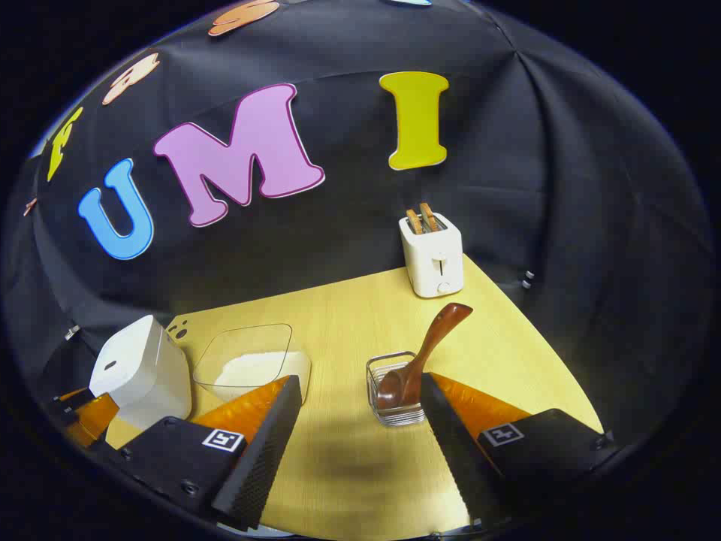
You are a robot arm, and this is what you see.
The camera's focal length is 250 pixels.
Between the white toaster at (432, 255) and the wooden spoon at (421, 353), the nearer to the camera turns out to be the wooden spoon.
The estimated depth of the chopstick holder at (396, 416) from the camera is 26.5 cm.
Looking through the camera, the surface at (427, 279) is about 52.6 cm away.
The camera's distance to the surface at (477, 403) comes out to 9.2 cm.
